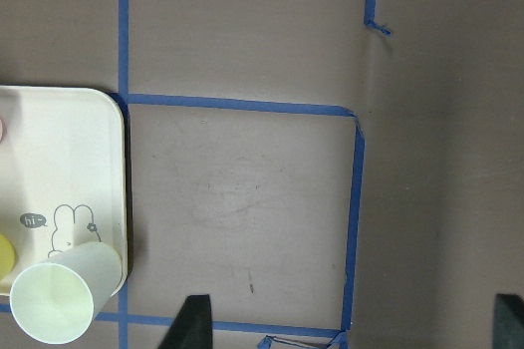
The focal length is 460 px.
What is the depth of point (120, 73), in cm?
46.3
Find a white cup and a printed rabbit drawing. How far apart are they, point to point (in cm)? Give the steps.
White cup: at (58, 294), depth ≈ 46.4 cm
Printed rabbit drawing: at (67, 217), depth ≈ 48.6 cm
Difference in the image plane ≈ 7.4 cm
Depth difference = 48.6 - 46.4 = 2.2 cm
Straight-line distance = sqrt(difference in the image plane^2 + depth difference^2) = sqrt(7.4^2 + 2.2^2) = 7.7 cm
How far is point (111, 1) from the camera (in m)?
0.453
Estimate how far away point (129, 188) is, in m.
0.481
